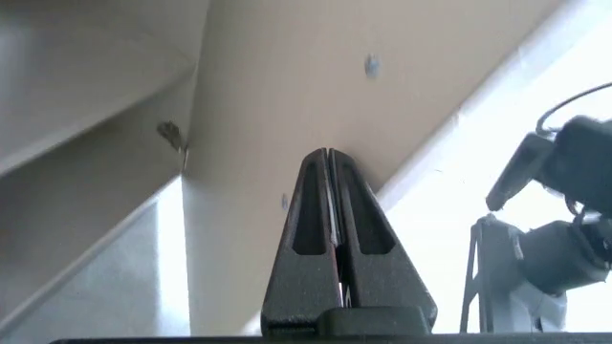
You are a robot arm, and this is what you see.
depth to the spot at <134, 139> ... 65 cm
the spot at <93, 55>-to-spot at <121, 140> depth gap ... 24 cm
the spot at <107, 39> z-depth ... 44 cm
